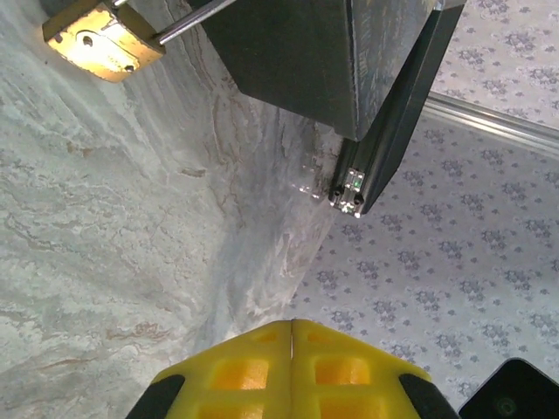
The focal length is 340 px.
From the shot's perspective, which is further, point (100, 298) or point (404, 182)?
point (404, 182)

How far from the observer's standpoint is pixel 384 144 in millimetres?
443

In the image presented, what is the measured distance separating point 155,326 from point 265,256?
0.566ft

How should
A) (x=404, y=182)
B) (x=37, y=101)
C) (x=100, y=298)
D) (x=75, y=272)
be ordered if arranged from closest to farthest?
1. (x=37, y=101)
2. (x=75, y=272)
3. (x=100, y=298)
4. (x=404, y=182)

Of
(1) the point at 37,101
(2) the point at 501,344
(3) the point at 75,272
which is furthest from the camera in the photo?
(2) the point at 501,344

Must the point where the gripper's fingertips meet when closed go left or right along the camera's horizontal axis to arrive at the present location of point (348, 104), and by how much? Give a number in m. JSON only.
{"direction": "right", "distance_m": 0.030}

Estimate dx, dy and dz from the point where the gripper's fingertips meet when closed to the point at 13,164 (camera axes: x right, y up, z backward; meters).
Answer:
(-0.099, 0.052, -0.030)

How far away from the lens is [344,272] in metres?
0.724

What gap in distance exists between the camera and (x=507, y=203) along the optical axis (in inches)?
27.86

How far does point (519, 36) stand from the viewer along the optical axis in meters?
0.577

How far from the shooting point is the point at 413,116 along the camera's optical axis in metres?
0.518

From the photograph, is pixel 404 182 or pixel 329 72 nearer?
pixel 329 72

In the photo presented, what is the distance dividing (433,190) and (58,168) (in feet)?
2.429

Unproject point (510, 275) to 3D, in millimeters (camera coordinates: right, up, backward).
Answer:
(442, -127, -661)

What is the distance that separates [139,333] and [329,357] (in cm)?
21.4

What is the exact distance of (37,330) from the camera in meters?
0.164

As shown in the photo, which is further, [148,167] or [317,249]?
[317,249]

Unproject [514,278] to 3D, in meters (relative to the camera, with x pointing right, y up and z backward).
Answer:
(0.446, -0.133, -0.657)

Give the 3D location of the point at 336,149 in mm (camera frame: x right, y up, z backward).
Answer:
(74, 84, -477)

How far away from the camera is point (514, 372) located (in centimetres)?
15.1

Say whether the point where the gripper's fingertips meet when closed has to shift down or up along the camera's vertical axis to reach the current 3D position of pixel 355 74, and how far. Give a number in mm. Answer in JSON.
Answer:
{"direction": "up", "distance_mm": 92}

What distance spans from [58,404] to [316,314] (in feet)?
1.811

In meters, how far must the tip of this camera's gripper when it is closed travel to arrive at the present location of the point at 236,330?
0.367

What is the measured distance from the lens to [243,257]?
351mm

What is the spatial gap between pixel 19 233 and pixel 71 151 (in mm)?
38

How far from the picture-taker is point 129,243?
194mm

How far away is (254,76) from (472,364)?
66.5 centimetres
